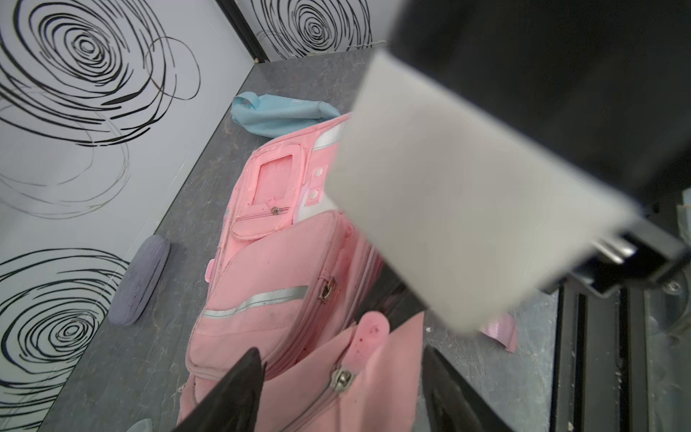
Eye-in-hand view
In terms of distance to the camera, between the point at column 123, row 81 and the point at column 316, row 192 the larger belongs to the point at column 123, row 81.
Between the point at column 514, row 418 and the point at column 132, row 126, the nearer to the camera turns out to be the point at column 514, row 418.
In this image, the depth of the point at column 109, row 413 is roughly 38.3 cm.
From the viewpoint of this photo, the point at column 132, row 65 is 49.6 cm away.
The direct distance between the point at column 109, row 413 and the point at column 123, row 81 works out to 56.7 cm.
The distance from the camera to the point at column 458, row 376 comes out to 7.6 cm.
